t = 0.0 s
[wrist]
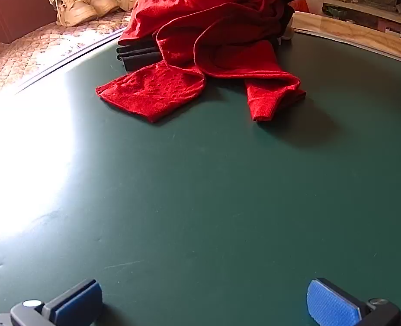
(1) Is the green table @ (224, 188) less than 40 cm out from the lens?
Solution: yes
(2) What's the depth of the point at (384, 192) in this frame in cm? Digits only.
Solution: 19.6
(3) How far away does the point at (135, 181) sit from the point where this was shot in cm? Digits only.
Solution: 21.6
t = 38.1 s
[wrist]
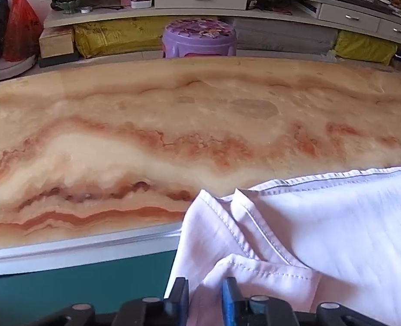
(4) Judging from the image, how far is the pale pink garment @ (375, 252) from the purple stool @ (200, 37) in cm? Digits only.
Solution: 96.6
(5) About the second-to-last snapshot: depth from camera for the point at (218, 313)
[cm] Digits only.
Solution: 13.9
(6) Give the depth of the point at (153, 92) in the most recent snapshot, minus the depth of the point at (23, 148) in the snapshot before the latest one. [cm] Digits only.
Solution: 9.4
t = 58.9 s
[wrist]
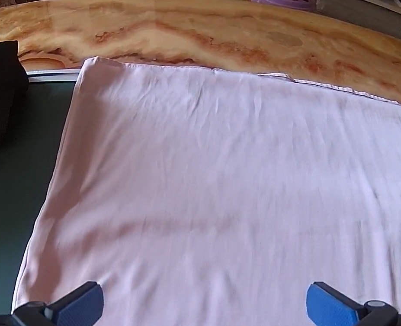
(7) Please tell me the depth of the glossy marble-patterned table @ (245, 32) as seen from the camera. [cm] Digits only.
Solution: 44.4
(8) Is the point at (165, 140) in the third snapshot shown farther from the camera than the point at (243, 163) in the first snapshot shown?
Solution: yes
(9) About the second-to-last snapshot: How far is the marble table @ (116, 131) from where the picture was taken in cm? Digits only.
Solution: 29.5
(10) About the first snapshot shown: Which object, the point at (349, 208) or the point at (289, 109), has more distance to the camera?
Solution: point at (289, 109)
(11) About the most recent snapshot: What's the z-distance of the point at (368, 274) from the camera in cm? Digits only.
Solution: 20.8
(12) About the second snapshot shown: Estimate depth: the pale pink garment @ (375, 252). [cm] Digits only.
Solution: 19.6
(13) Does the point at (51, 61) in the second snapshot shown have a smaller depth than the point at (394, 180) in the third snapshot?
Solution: no
